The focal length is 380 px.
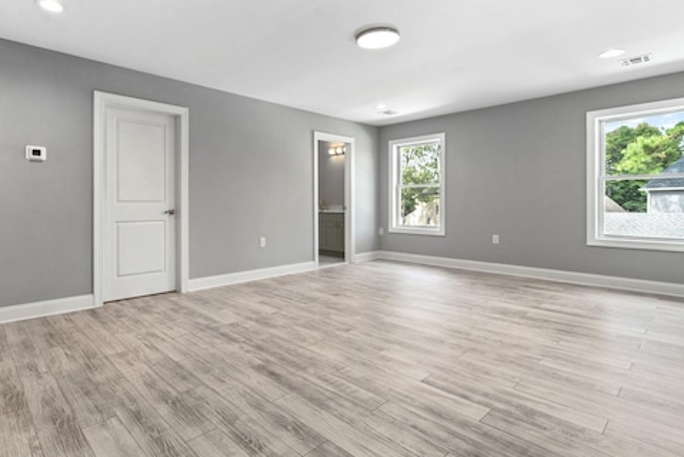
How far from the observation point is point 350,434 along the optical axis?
1.72m

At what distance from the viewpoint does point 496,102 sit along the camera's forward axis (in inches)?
223

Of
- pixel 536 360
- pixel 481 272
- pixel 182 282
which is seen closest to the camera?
pixel 536 360

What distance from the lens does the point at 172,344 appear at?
2695 mm

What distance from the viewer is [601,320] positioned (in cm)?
360

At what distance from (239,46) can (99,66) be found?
152cm

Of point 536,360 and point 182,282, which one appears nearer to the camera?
point 536,360

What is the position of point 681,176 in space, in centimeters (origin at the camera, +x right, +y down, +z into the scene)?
(370, -59, 461)

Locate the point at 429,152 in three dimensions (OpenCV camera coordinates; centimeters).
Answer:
(147, -134, 675)

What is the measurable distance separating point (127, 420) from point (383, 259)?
18.8 ft

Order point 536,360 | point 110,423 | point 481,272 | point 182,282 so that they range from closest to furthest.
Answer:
point 110,423
point 536,360
point 182,282
point 481,272

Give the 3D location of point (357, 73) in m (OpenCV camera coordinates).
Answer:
(0.15, -1.73, 4.21)

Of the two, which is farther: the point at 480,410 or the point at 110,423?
the point at 480,410

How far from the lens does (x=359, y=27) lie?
309cm

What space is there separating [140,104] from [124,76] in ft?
1.04

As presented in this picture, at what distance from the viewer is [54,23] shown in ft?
8.97

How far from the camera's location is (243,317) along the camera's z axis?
3419 millimetres

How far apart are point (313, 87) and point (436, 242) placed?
337cm

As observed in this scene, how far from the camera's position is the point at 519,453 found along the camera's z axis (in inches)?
65.9

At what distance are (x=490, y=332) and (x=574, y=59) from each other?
114 inches

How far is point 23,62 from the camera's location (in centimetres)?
304

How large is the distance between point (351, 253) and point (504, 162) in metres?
2.78

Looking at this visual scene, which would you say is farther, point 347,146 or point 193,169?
point 347,146
